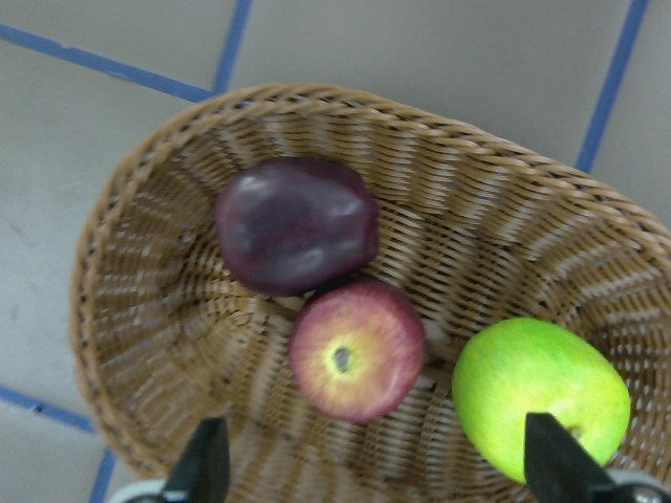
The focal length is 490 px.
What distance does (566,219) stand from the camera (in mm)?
261

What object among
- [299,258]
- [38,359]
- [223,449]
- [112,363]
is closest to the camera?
[223,449]

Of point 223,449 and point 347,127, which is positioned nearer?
point 223,449

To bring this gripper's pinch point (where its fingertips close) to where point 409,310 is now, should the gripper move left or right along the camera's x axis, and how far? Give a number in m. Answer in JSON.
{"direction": "right", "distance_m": 0.026}

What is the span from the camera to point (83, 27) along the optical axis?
32.1 centimetres

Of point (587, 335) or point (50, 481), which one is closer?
point (587, 335)

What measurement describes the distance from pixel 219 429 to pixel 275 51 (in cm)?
25.2

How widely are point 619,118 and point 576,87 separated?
0.109ft

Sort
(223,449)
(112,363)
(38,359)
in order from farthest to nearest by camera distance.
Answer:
(38,359), (112,363), (223,449)

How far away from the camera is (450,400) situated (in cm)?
30.4

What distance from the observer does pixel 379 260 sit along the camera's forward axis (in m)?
0.306

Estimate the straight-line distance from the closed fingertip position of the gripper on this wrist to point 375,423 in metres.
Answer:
0.159

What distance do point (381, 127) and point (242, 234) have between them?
0.091m

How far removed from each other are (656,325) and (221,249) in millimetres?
235

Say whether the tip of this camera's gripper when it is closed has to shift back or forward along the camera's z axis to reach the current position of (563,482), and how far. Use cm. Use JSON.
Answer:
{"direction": "back", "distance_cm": 4.0}

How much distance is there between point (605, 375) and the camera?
9.26 inches

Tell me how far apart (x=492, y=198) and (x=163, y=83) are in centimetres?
22.2

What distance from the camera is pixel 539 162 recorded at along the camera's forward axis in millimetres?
246

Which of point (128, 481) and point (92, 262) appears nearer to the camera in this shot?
point (92, 262)

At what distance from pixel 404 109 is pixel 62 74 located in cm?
23.4

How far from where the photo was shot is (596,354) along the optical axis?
9.63 inches

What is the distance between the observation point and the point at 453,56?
0.308m

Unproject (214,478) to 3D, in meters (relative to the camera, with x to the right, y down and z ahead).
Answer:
(-0.033, 0.060, 0.130)

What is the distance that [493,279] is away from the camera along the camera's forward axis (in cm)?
30.2

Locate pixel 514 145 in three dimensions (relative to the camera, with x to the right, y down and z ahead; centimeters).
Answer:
(8.9, -5.4, 24.7)

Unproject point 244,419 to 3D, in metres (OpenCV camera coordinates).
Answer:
(-0.059, 0.108, 0.312)

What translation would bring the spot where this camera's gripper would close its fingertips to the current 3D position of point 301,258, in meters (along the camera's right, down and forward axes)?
(-0.030, -0.054, 0.086)
